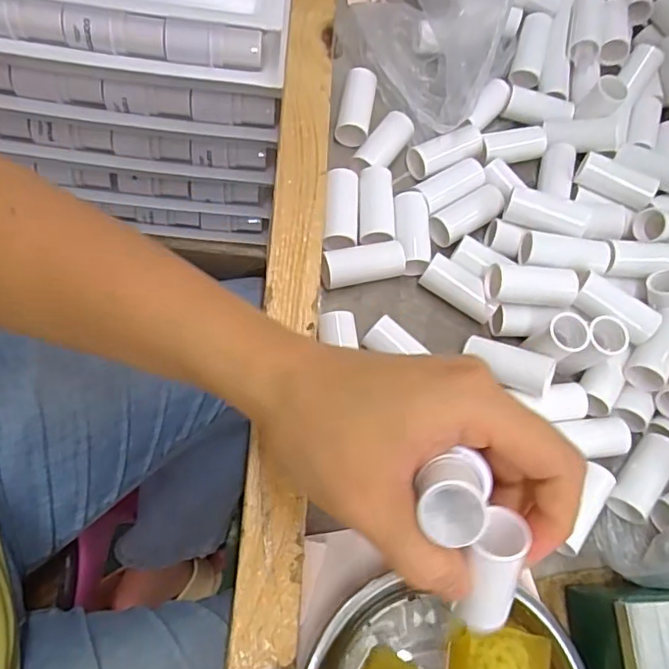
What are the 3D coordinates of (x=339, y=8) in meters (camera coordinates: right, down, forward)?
(0.003, -0.215, 0.371)

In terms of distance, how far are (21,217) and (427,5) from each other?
0.30 metres

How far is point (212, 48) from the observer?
1.109ft

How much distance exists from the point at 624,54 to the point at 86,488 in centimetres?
49.0

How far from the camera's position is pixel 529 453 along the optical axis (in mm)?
186

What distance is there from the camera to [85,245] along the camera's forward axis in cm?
23.9

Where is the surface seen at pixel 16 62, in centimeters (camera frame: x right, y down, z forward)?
(-20.1, -17.1, 35.4)

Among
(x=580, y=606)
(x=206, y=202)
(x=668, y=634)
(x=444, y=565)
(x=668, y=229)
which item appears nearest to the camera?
(x=444, y=565)

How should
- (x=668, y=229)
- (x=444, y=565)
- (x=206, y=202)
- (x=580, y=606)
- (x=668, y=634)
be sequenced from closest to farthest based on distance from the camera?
(x=444, y=565) → (x=668, y=634) → (x=580, y=606) → (x=668, y=229) → (x=206, y=202)

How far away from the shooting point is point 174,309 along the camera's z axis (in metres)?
0.23

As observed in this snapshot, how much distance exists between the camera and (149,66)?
344 mm

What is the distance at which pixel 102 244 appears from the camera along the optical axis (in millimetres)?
241

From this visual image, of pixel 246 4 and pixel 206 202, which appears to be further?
pixel 206 202

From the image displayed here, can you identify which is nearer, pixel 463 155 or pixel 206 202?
pixel 463 155

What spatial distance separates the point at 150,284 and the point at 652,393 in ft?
0.87

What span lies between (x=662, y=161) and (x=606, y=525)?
0.23 metres

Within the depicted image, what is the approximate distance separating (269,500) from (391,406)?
0.10 meters

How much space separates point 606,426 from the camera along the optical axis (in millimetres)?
305

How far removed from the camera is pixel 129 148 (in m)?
0.42

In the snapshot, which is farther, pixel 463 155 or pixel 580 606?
pixel 463 155

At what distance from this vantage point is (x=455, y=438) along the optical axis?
0.625 ft

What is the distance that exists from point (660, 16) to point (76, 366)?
1.634ft

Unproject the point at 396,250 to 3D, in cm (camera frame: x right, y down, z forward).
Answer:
(3.5, -4.8, 31.8)
